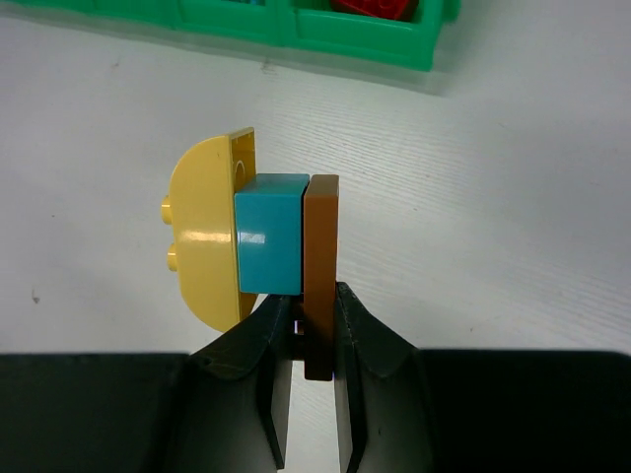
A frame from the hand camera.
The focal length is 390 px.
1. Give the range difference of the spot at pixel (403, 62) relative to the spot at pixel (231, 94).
-8.8 centimetres
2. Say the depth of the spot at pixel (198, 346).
33.6 centimetres
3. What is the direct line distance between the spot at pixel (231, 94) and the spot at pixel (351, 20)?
13.7 centimetres
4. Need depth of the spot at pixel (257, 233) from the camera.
11.2 centimetres
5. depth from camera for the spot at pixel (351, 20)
26.4 centimetres
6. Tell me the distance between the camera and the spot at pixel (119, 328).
37.3 centimetres
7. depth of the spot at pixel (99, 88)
42.5 centimetres
